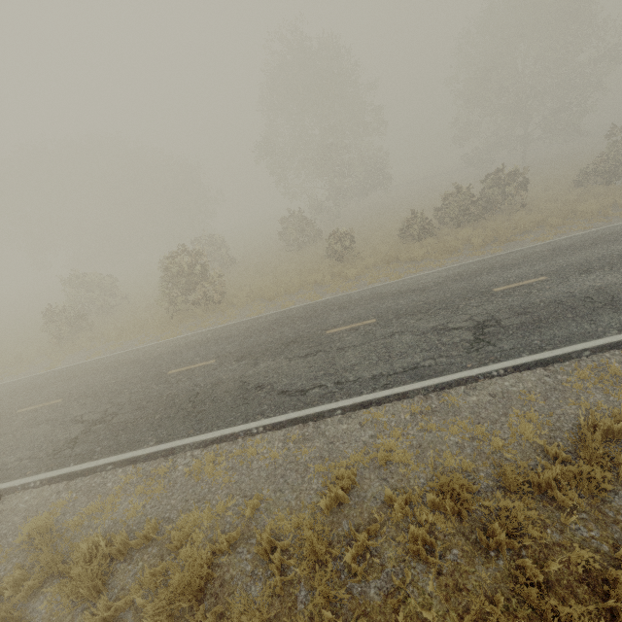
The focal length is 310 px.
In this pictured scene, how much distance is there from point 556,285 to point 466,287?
256 centimetres

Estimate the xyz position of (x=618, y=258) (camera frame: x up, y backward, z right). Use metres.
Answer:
(1.77, -10.38, 10.27)

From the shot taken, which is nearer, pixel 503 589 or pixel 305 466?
pixel 503 589

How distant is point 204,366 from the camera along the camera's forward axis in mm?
10844

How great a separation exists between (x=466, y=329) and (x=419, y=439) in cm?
405

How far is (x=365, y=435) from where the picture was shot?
263 inches

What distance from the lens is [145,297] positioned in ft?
80.6

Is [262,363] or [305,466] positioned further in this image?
[262,363]

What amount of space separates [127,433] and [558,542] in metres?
9.45

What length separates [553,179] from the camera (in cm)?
2486

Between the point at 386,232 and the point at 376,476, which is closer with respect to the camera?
the point at 376,476

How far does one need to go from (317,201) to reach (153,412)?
26856 millimetres

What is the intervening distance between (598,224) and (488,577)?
1695 centimetres

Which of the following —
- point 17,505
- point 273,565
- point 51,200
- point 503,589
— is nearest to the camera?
point 503,589

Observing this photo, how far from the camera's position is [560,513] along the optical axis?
4508 millimetres

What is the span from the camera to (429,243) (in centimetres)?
1784

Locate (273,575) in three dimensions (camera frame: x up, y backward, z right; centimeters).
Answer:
(-401, -471, -57)

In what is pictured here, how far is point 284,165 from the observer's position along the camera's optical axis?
114 ft

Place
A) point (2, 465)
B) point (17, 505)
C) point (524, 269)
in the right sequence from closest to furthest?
point (17, 505), point (2, 465), point (524, 269)
